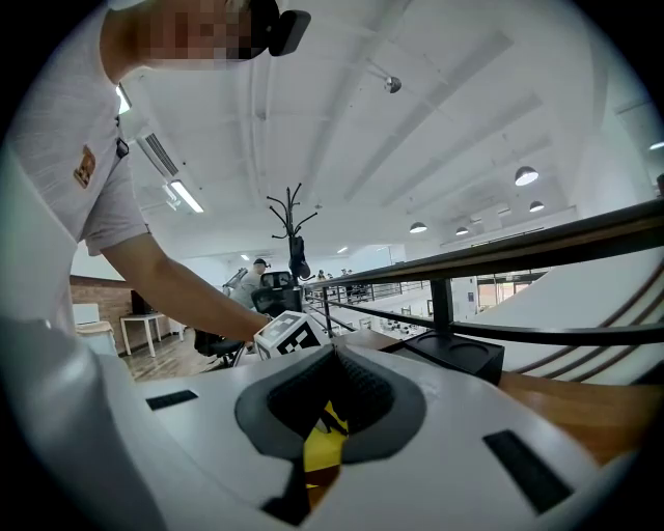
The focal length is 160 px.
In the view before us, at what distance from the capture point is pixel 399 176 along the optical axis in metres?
4.363

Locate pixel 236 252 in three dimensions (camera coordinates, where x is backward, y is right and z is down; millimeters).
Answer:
(-4633, -3161, -450)

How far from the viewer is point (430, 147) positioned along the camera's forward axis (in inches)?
122.30

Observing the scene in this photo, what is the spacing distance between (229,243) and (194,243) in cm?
125.8

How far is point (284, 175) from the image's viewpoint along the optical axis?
12.451 ft

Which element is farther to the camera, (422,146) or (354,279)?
(422,146)

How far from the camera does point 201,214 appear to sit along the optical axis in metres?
4.142

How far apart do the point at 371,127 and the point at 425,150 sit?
173.7 centimetres

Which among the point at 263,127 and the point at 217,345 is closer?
the point at 217,345

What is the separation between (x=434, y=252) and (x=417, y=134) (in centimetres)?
584.7

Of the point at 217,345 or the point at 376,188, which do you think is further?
the point at 376,188

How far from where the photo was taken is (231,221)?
4491 millimetres

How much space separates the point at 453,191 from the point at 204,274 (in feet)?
31.761

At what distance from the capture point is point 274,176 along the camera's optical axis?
3.736m

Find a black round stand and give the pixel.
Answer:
(452, 357)

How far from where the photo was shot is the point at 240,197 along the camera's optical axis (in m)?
4.019

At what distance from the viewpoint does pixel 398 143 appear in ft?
10.032

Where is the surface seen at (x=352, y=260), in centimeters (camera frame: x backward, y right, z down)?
(-646.2, 80.5, -22.6)

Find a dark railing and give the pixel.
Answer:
(538,244)
